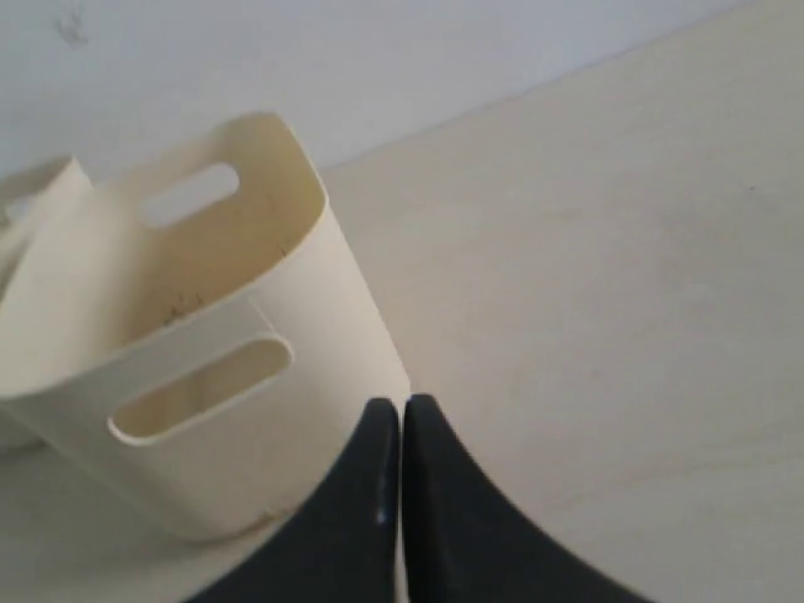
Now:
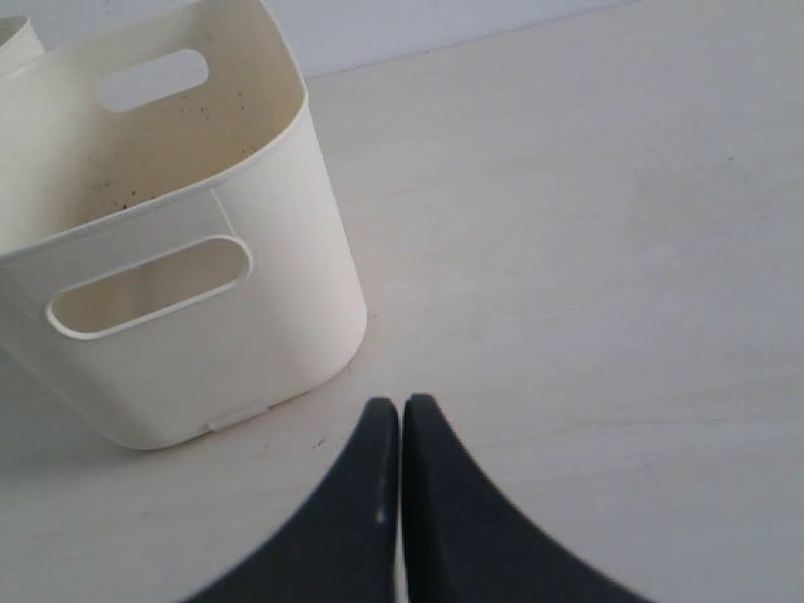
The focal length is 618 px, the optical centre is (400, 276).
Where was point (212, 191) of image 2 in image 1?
[249, 298]
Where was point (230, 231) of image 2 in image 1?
[269, 329]
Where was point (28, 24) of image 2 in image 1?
[74, 161]
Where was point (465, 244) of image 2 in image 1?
[494, 310]
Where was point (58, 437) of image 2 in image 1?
[127, 543]
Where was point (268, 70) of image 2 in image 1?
[291, 173]
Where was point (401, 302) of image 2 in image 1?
[438, 374]
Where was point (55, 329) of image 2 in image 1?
[117, 439]
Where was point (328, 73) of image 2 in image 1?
[348, 163]
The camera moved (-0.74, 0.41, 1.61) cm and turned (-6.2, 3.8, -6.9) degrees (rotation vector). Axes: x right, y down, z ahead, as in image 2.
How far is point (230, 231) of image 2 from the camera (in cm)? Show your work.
Match in image 1: (269, 329)
Lens distortion: small
With the camera's turn undone = (269, 329) rotated by (6.2, -3.8, 6.9) degrees = (224, 244)
Disparity in y = 244 - 231 = 13 px
Pixels from centre = 244 - 276 = -32 px
Depth = (focal length × move down - pixels from centre × move ahead) / disparity = (618 × 0.41 - (-32) × 1.61) / 13 = (253.38 - (-51.52)) / 13 = 304.9 / 13 = 23.5 cm
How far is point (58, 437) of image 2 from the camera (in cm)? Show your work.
Match in image 1: (127, 543)
Lens distortion: small
With the camera's turn undone = (127, 543) rotated by (6.2, -3.8, 6.9) degrees = (61, 438)
Disparity in x = 61 - 58 = 3 px, too small to triangulate
Estimated depth ≈ 34.4 cm
